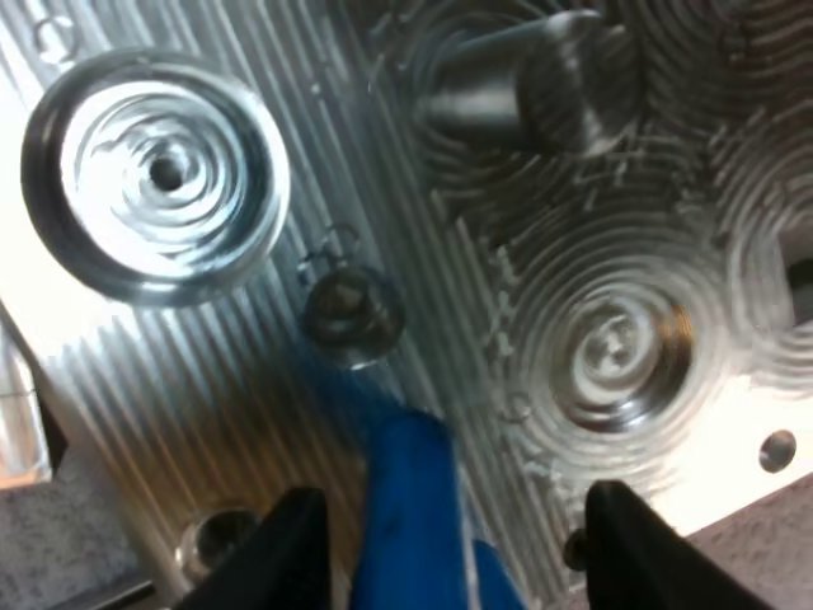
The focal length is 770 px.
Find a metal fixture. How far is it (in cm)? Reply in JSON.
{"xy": [150, 200], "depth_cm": 12.9}
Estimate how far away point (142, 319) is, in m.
0.129
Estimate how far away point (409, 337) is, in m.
0.141
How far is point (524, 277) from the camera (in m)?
0.143
